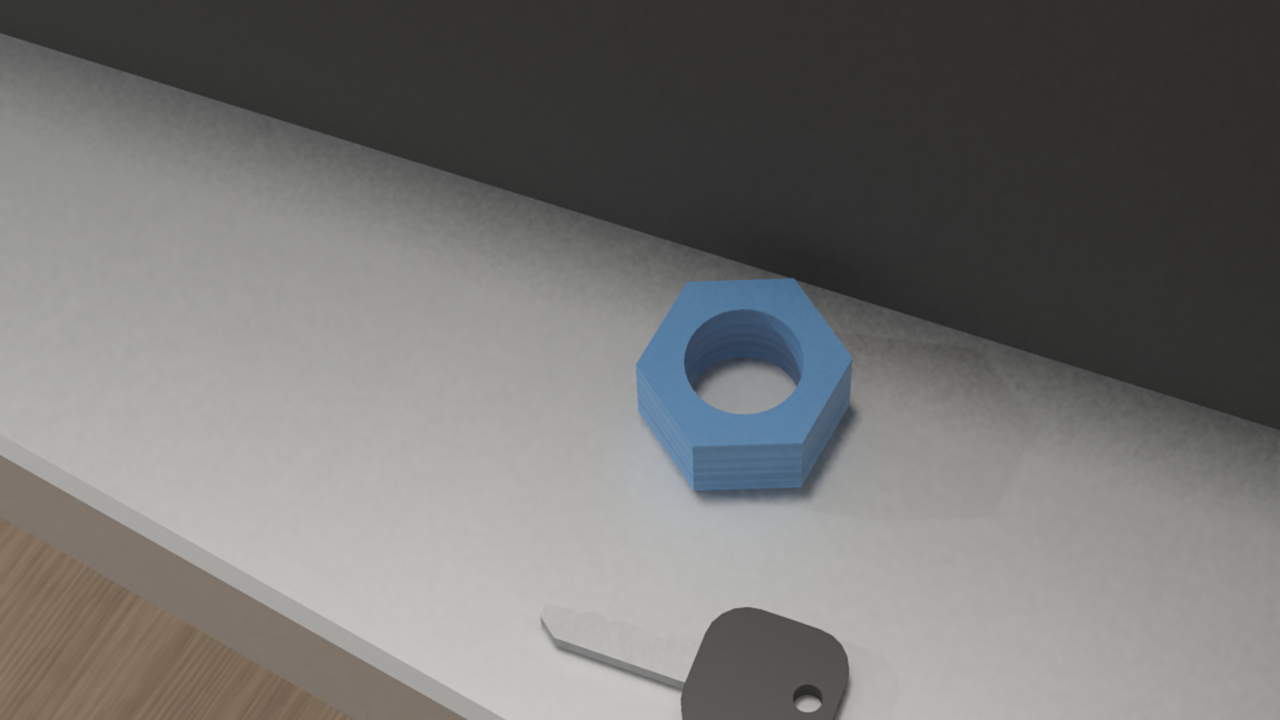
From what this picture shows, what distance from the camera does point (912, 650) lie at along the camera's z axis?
1.485 feet

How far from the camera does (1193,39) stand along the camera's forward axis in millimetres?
398

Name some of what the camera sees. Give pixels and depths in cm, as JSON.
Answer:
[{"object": "key", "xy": [720, 665], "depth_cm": 44.8}]

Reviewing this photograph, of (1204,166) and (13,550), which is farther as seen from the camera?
(13,550)

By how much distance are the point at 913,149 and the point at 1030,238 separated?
0.021 meters

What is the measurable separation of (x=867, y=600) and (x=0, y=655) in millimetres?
1063

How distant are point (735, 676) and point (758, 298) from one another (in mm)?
53

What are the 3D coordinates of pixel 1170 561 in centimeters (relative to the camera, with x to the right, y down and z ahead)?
(7.2, 2.7, 45.8)

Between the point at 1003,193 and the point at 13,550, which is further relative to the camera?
the point at 13,550

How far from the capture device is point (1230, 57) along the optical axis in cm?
39.8

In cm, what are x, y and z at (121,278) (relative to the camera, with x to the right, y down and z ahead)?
(-7.5, -1.2, 48.4)

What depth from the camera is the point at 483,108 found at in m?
0.472

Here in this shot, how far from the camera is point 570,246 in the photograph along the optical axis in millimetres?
485

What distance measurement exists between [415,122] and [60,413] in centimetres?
6.5

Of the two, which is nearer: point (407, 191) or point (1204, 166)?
point (1204, 166)

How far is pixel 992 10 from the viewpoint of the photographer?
0.407 meters

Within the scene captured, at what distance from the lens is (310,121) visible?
19.42 inches

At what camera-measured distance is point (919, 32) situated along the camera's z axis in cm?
41.7
